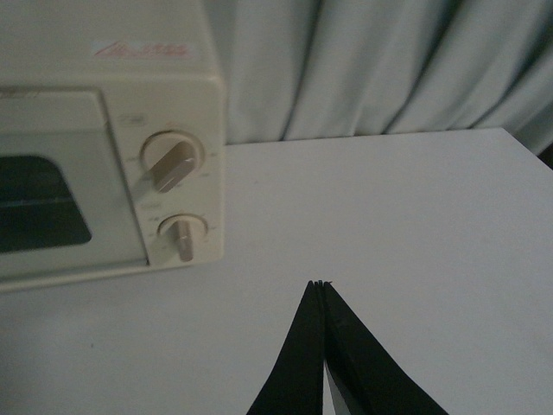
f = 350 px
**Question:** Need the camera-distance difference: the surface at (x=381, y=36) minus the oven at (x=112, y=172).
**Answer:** ~17.8 centimetres

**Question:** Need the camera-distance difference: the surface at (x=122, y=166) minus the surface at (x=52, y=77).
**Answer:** ~4.5 centimetres

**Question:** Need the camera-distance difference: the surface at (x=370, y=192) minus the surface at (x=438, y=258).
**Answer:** ~6.0 centimetres

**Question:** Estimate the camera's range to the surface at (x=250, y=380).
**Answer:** ~27.4 centimetres

